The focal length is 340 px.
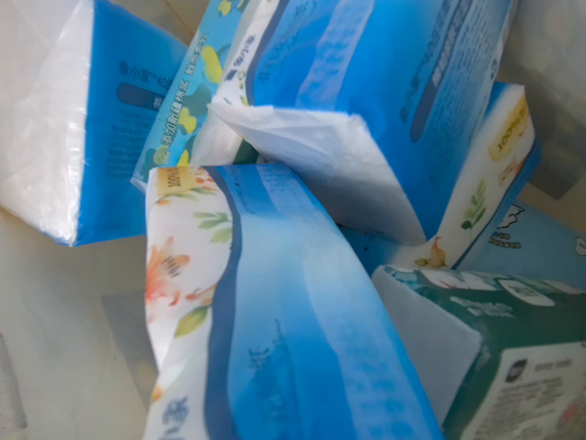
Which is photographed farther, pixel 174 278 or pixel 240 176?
pixel 240 176

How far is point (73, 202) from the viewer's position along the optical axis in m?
0.14

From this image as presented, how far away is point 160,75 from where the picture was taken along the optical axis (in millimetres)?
166

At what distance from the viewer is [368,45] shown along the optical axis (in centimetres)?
9.4

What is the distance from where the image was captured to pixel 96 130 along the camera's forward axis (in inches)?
5.79

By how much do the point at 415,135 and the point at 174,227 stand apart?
78mm

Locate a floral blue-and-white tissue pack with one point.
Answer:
(304, 370)

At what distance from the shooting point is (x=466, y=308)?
0.356ft

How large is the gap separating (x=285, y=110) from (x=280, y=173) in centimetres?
2.7

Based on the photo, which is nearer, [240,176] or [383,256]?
[240,176]

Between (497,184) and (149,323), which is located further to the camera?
(497,184)

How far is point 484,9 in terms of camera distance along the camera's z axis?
0.408 ft

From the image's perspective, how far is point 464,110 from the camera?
5.02 inches

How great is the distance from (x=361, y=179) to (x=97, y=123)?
0.11 metres

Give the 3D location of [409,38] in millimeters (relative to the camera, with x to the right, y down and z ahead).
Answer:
(34, -48, 101)

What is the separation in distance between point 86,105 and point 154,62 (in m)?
0.04

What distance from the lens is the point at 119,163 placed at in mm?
157

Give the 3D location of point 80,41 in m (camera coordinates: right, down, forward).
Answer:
(-0.083, -0.064, 0.143)
